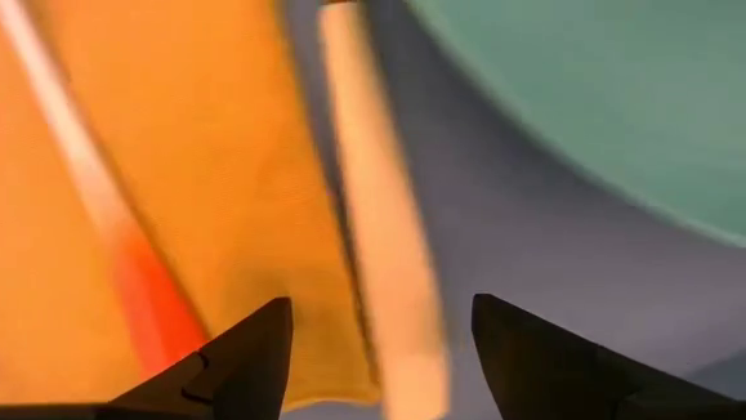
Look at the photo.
1. Suppose the turquoise plate near <594, 89> and a cup placed at the exact middle of the image trade positions. Which way does the turquoise plate near <594, 89> travel, left or right?
Left.
2. If this photo were rotated 180 degrees, would the orange napkin near <182, 168> end up left of centre?
No.
3. If a grasp were aimed at the exact centre of this view, on which side of the turquoise plate near <594, 89> would the gripper close, left or right?
Left.
4. Dragging the orange napkin near <182, 168> to the left in the image: toward the centre or away from the centre?
Away from the centre.
